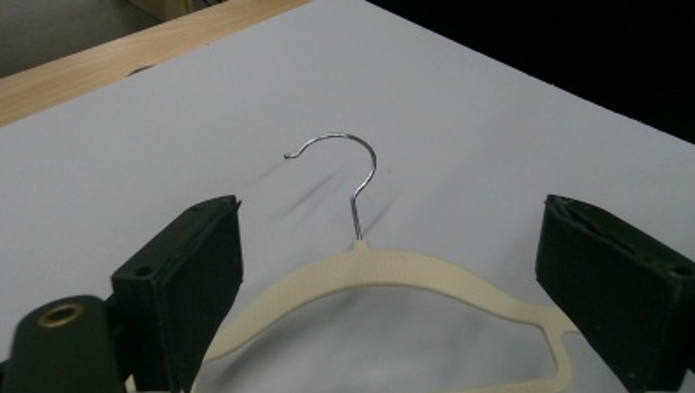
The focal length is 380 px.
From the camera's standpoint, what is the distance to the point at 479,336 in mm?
198

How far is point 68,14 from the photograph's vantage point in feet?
4.951

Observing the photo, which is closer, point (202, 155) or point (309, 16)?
point (202, 155)

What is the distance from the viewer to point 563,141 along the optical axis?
312 mm

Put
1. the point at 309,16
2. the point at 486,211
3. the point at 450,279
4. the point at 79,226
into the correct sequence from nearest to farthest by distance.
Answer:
the point at 450,279 < the point at 79,226 < the point at 486,211 < the point at 309,16

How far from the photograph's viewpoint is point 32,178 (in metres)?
0.236

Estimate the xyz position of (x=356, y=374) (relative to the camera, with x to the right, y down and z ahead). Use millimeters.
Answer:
(4, 86, 181)

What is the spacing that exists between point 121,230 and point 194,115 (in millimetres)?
108

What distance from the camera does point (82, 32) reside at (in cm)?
144.4

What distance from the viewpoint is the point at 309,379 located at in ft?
0.582

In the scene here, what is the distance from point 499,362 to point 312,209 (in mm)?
135

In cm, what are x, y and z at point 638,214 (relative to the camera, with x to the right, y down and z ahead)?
(20.8, 1.3, 26.6)

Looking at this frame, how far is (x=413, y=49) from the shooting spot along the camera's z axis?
1.264 feet

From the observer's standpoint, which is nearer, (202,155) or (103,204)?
(103,204)

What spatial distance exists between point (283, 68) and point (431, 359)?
267 millimetres

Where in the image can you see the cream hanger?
[391, 268]

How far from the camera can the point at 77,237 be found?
21.3cm

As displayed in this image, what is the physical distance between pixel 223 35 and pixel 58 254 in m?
0.286
